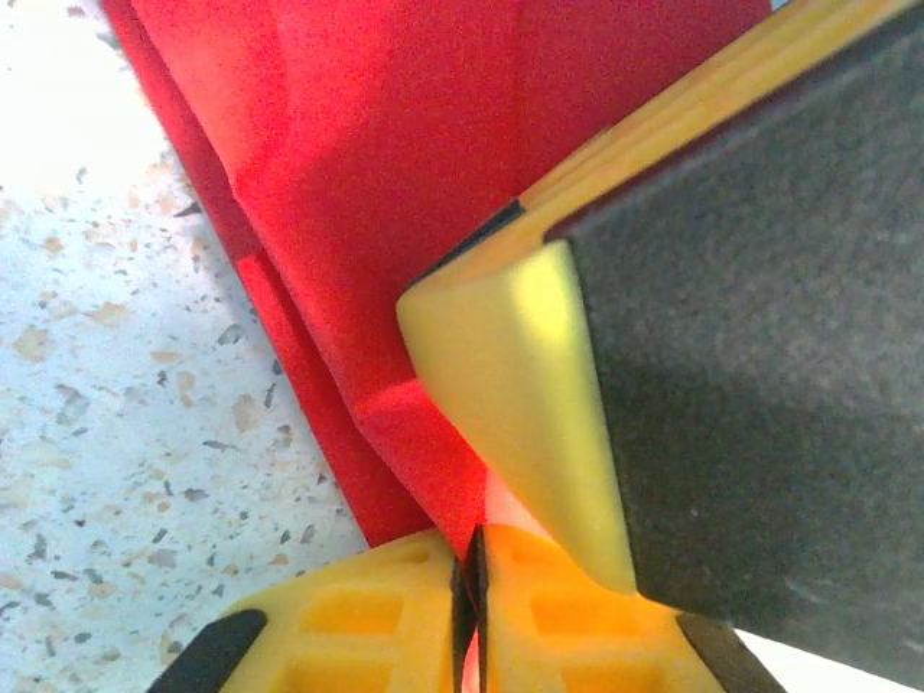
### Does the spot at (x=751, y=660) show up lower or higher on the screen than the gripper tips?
lower

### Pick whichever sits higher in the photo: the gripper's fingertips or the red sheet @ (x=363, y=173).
the red sheet @ (x=363, y=173)

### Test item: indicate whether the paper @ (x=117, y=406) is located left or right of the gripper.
left

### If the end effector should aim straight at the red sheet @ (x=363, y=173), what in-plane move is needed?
left: 1.5 cm and up: 5.9 cm

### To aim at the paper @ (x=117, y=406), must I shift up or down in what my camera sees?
up

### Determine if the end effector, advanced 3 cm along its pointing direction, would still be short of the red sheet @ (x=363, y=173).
nope

